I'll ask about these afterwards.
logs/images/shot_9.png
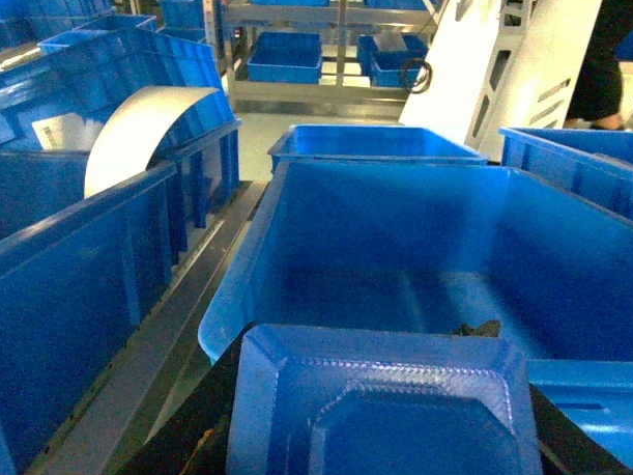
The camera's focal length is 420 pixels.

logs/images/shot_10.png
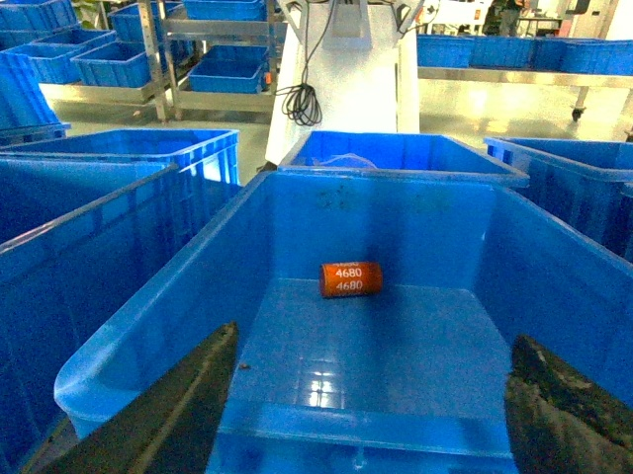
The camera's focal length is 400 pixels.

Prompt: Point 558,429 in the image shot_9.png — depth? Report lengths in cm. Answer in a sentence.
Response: Measured from the camera, point 558,429 in the image shot_9.png is 6.2 cm away.

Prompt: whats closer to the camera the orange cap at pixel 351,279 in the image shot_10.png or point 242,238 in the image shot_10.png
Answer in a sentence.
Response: Of the orange cap at pixel 351,279 in the image shot_10.png and point 242,238 in the image shot_10.png, the shallower in depth is point 242,238 in the image shot_10.png.

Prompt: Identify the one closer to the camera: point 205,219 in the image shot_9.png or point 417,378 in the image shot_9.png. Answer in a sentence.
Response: Of point 205,219 in the image shot_9.png and point 417,378 in the image shot_9.png, the camera is closer to point 417,378 in the image shot_9.png.

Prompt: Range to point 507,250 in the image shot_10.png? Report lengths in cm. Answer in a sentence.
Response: The estimated depth of point 507,250 in the image shot_10.png from the camera is 47.0 cm.

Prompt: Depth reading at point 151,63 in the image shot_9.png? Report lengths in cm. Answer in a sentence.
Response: From the look of it, point 151,63 in the image shot_9.png is 58.9 cm from the camera.

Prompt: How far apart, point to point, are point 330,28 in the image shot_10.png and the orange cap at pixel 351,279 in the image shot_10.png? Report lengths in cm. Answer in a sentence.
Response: A string stretched from point 330,28 in the image shot_10.png to the orange cap at pixel 351,279 in the image shot_10.png would measure 96.2 cm.

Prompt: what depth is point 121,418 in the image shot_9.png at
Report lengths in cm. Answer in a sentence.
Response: The depth of point 121,418 in the image shot_9.png is 32.3 cm.

